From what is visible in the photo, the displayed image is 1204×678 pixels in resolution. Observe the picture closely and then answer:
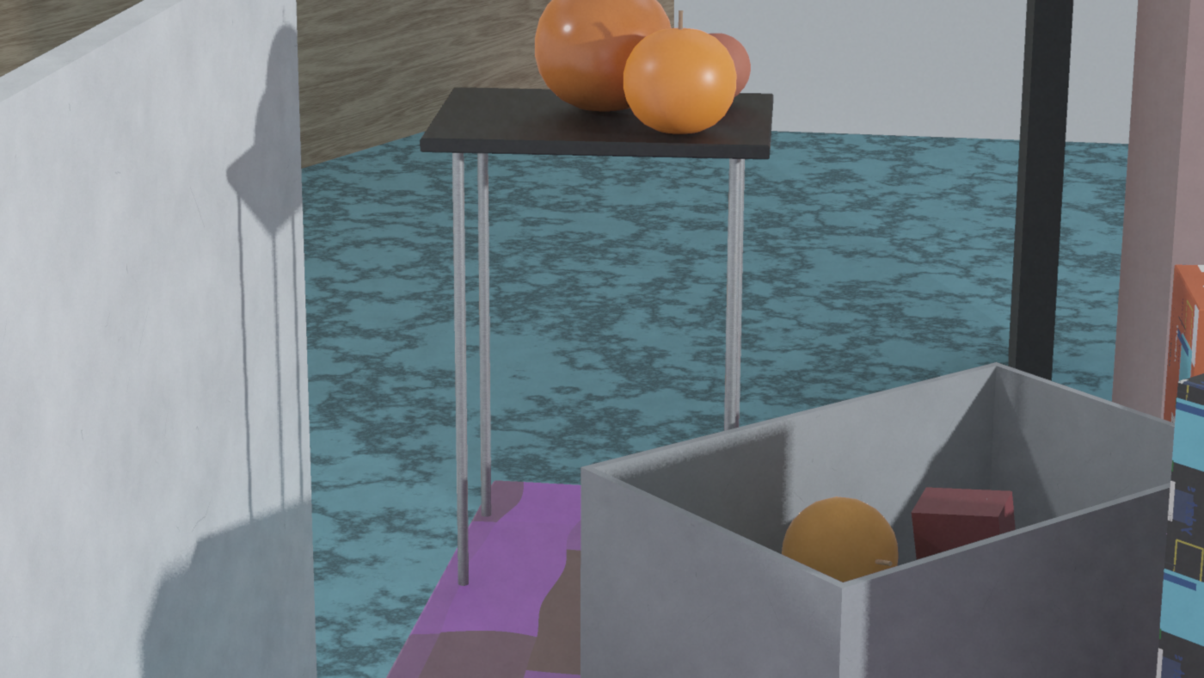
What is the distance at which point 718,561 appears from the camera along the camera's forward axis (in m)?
1.257

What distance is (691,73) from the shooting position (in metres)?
1.388

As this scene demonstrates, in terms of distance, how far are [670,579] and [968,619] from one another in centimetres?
15.0

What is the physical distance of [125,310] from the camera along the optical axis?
4.292 ft

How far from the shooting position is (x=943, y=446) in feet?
4.898

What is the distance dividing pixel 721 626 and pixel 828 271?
3576 millimetres

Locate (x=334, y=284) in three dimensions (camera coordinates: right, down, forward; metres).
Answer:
(-0.486, -0.099, 4.715)

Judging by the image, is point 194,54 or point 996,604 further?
point 194,54

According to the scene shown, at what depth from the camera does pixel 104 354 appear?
4.200 ft

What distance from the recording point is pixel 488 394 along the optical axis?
5.183 ft

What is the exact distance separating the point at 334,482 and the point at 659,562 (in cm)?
247.1

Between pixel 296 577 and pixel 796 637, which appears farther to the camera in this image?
pixel 296 577

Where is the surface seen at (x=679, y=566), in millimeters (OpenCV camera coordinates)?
(38, 112, 1283)

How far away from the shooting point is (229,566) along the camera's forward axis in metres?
1.516

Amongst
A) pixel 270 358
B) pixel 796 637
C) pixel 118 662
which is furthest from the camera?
pixel 270 358

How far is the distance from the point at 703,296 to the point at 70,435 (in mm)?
3442

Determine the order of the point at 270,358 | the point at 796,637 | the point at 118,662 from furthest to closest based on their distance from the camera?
the point at 270,358
the point at 118,662
the point at 796,637

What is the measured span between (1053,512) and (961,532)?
0.139 m

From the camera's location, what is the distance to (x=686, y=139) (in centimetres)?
140.8

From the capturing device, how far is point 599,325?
14.684 feet

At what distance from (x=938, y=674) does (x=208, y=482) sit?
1.482 feet

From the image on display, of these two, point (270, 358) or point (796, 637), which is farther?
point (270, 358)

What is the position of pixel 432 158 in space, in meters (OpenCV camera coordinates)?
(-0.370, -0.393, 5.667)
